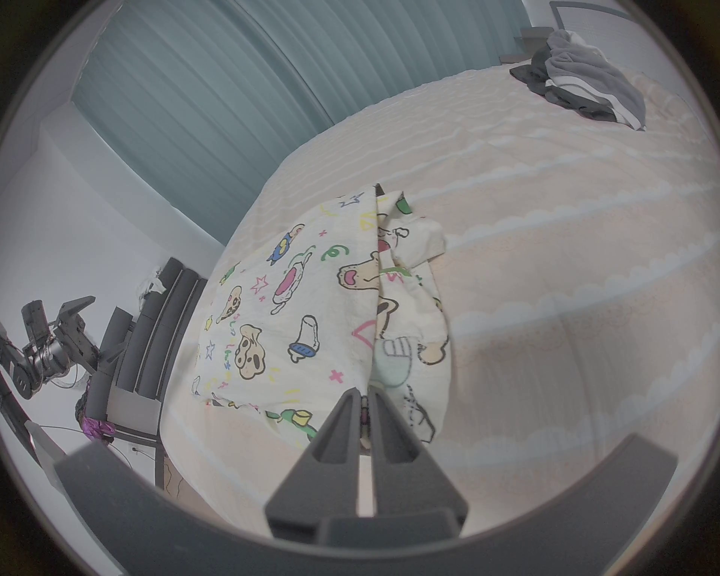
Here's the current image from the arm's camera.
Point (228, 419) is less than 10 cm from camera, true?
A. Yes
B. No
B. No
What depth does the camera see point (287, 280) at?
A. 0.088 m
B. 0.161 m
B. 0.161 m
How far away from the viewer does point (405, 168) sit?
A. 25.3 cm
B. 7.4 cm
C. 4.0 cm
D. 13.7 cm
A. 25.3 cm
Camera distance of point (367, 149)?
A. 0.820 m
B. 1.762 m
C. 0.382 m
C. 0.382 m
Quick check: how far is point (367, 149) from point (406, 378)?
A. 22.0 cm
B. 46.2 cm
B. 46.2 cm
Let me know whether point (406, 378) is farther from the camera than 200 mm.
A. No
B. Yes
A. No
